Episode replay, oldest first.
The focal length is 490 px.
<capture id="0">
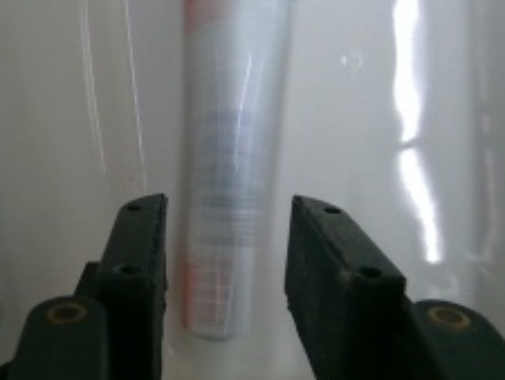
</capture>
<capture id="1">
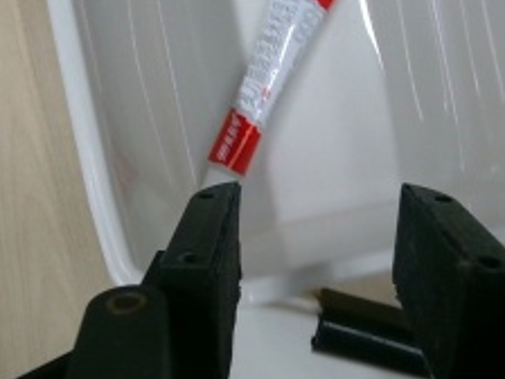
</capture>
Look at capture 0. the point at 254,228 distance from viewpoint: 7.0 inches
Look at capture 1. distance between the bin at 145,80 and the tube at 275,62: 2.8 inches
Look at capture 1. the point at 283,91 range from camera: 10.6 inches
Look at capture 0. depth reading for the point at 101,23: 6.6 inches
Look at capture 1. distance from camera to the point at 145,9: 10.5 inches
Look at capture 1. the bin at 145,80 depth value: 10.6 inches
